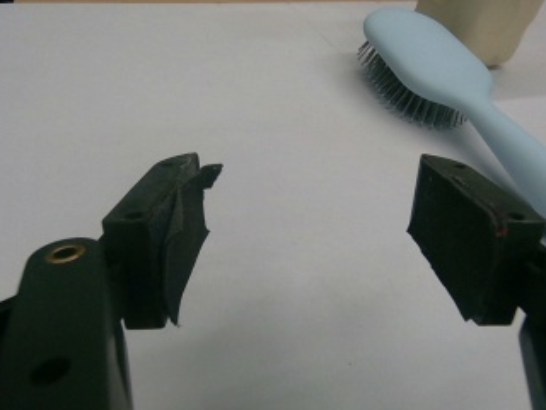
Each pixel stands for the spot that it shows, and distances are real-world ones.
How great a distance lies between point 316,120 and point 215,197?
98mm

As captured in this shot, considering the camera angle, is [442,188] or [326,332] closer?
[442,188]

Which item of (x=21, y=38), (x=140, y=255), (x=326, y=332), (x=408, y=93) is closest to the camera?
(x=140, y=255)

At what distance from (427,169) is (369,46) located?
22.8cm

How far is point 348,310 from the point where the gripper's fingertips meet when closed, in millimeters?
68

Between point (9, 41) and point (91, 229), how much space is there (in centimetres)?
21.9

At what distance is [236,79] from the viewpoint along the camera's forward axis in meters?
0.281

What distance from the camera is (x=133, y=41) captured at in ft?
1.019

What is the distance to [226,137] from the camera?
0.748 ft

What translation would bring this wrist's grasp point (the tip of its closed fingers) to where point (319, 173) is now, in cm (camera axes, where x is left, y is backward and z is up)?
(-1.7, -10.4, 1.3)

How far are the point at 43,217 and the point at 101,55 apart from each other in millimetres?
169

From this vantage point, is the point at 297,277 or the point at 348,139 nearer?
the point at 297,277

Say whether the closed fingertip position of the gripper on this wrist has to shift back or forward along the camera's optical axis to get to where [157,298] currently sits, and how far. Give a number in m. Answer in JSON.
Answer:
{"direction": "back", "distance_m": 0.028}

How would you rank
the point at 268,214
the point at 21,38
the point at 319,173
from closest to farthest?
the point at 268,214 < the point at 319,173 < the point at 21,38

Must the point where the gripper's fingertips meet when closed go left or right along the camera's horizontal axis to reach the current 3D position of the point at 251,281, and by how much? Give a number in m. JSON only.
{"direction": "left", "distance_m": 0.019}

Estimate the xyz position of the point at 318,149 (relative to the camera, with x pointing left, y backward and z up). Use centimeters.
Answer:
(-2.8, -22.6, 3.4)

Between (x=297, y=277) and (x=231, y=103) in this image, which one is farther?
(x=231, y=103)

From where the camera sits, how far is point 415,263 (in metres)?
0.170

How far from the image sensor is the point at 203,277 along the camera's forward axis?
157 millimetres

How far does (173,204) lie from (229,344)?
0.242 feet

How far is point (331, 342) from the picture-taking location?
14.1cm

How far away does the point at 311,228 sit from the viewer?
0.181 metres

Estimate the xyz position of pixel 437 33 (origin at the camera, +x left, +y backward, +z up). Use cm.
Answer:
(-12.3, -27.0, 12.9)

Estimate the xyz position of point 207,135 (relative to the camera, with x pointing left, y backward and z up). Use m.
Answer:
(0.040, -0.228, 0.042)

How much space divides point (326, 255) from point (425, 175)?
0.247 feet

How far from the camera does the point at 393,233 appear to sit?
0.183 m

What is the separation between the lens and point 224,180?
20.1 centimetres
